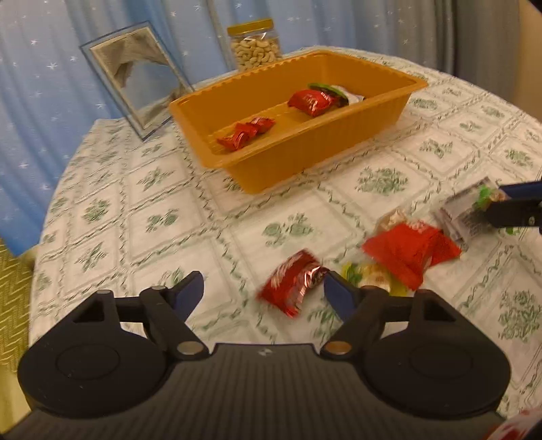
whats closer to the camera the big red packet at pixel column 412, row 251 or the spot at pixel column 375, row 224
The big red packet at pixel column 412, row 251
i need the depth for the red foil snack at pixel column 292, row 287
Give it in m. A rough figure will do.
0.15m
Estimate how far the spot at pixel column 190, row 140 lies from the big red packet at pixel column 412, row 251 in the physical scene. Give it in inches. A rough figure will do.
8in
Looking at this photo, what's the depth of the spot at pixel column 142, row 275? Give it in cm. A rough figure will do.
20cm
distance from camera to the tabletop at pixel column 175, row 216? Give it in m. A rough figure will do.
0.25m
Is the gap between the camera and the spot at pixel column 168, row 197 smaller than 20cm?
No
